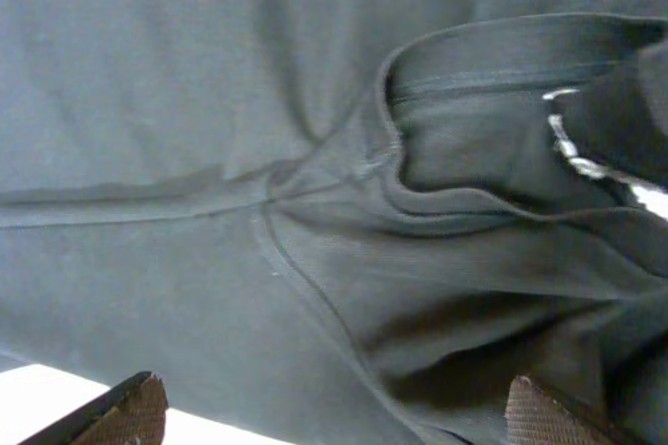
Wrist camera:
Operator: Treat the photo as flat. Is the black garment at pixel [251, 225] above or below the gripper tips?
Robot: above
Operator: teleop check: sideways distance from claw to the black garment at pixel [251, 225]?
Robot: 0.039 metres left
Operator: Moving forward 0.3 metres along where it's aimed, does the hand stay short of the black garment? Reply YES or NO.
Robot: NO
